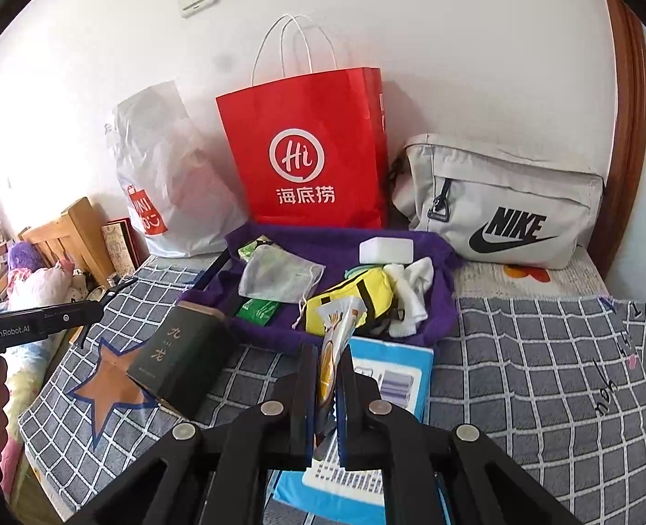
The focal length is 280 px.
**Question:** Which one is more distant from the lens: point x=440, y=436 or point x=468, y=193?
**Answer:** Point x=468, y=193

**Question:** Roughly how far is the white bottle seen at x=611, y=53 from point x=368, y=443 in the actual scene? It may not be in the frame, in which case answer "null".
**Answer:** null

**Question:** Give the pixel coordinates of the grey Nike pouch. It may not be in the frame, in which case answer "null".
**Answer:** x=503, y=207

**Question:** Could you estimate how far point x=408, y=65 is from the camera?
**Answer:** 36.3 centimetres

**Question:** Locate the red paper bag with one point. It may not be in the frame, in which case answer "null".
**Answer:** x=310, y=152

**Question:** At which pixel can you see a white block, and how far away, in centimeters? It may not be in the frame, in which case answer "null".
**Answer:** x=386, y=249, 32.9 centimetres

